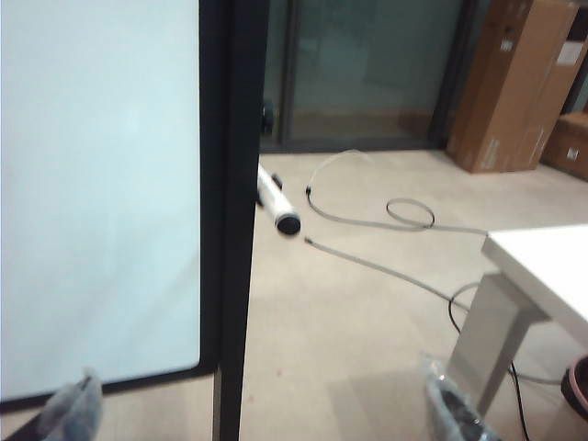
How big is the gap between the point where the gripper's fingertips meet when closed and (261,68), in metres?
0.19

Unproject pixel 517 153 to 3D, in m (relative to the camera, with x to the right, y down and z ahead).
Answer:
(1.404, -0.419, 2.699)

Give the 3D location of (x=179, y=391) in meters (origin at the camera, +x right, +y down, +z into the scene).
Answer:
(-0.321, 0.463, 1.125)

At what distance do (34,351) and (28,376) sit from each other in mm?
24

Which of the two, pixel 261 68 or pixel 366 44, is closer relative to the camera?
pixel 261 68

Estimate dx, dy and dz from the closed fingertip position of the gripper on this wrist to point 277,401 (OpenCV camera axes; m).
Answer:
(-0.049, 0.433, 0.989)

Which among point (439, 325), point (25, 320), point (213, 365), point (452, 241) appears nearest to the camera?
point (25, 320)

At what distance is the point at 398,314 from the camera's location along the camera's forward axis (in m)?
1.43

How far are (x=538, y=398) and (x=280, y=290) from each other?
83.9 cm

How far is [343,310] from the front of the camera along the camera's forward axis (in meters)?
1.41

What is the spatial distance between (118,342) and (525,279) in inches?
14.79

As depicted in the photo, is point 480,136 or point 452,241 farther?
point 480,136

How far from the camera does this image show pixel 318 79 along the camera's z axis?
7.645 ft

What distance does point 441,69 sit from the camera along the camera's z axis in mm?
2621

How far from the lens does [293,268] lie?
158.5 cm

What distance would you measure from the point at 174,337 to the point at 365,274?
4.357 ft

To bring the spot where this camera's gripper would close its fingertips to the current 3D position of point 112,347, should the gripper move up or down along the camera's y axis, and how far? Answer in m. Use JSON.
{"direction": "down", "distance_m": 0.062}

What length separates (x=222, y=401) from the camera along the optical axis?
0.38m

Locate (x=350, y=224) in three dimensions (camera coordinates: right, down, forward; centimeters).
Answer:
(23.7, 2.5, 192.5)

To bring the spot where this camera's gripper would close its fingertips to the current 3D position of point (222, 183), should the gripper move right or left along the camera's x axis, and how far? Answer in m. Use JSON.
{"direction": "left", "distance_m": 0.042}

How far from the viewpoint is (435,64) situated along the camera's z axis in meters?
2.59

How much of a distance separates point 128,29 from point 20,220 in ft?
0.43

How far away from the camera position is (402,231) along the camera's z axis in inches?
75.88

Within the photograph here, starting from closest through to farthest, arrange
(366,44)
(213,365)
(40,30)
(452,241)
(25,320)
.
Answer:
1. (40,30)
2. (25,320)
3. (213,365)
4. (452,241)
5. (366,44)

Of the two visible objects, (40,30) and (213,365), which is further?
(213,365)

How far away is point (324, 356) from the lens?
1.23m

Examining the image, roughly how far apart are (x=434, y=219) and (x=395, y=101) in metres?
0.91
